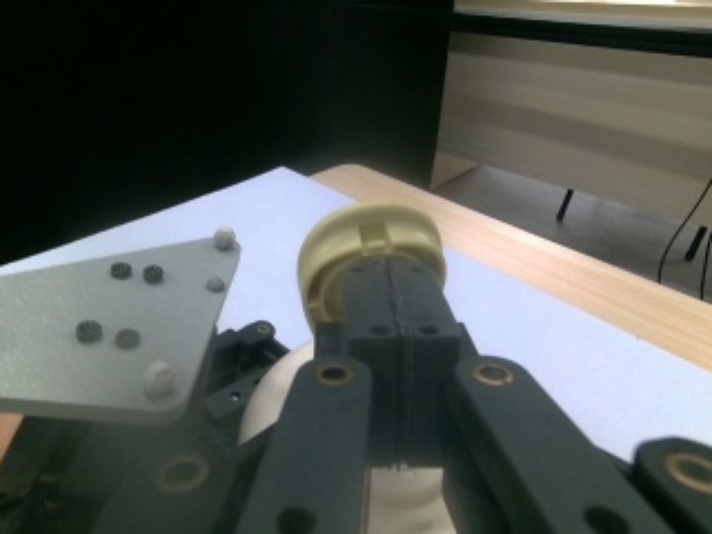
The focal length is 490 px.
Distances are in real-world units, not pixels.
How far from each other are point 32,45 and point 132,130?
0.165 meters

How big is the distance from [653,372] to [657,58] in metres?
1.141

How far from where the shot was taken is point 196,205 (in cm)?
48.7

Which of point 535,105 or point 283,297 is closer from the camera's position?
point 283,297

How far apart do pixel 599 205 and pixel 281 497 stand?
74.83 inches

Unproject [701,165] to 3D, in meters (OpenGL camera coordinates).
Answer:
(0.823, 0.241, -1.172)

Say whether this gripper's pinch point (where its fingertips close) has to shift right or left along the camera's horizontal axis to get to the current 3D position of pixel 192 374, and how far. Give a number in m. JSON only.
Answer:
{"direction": "left", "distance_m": 0.031}

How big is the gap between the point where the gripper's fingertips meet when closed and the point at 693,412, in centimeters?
23.9

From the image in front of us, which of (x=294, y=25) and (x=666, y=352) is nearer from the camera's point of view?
(x=666, y=352)

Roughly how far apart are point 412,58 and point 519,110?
42.8 cm

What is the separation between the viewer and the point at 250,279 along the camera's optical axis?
14.82 inches

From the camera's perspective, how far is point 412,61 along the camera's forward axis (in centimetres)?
117.3

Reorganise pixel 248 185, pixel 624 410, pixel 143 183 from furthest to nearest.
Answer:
pixel 143 183, pixel 248 185, pixel 624 410

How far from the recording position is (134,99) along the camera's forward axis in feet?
2.323

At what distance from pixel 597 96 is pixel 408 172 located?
51.8 centimetres

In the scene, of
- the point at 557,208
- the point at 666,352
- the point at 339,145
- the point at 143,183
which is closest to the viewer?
the point at 666,352

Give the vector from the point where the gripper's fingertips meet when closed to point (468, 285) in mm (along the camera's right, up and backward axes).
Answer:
(78, -8, -248)

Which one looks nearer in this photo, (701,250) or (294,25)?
(294,25)

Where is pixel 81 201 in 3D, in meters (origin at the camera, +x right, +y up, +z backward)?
(-0.409, 0.098, -0.702)

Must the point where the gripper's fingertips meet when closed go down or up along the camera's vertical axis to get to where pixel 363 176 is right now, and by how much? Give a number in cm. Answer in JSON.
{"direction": "up", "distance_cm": 11.4}

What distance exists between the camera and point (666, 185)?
4.084ft

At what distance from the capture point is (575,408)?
266 millimetres

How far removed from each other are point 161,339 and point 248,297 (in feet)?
0.904

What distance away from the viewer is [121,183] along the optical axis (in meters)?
0.738

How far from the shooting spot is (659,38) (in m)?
0.835

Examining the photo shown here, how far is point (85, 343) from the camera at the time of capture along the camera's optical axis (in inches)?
3.37

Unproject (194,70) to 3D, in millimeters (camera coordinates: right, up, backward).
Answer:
(-259, 315, -762)
